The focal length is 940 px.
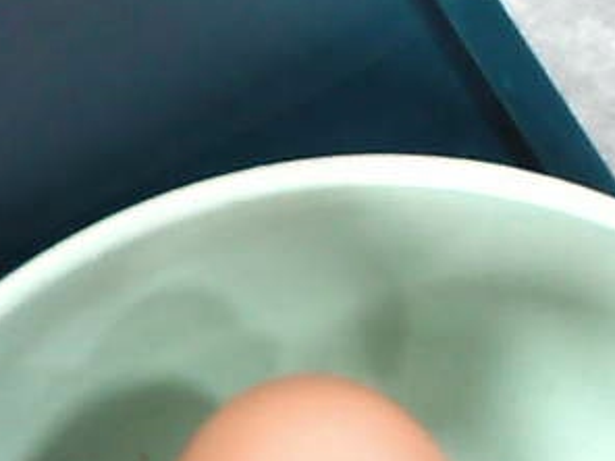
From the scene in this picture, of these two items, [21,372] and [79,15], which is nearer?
[21,372]

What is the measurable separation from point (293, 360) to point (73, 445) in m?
0.034

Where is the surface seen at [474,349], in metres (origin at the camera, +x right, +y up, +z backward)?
(0.024, -0.017, -0.135)

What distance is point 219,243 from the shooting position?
106mm

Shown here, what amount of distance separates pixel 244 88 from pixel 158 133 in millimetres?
16

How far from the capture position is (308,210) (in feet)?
0.342

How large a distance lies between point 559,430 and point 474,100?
0.191 ft

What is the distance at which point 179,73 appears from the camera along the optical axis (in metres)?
0.159

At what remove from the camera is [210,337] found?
128mm

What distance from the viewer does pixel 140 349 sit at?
12.1 centimetres

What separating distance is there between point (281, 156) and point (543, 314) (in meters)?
0.056

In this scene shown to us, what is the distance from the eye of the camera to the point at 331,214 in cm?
10.6

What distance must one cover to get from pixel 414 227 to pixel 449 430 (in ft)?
0.169

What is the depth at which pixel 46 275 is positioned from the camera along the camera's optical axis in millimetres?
95

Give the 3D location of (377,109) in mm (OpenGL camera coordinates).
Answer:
(12, 21, -161)

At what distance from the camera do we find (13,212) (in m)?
0.153

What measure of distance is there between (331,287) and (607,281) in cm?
3.5

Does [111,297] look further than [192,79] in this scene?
No

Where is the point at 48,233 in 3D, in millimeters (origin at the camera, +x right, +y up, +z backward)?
(-42, -1, -153)

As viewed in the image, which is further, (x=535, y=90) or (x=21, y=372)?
(x=535, y=90)

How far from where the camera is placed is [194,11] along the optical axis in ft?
0.529
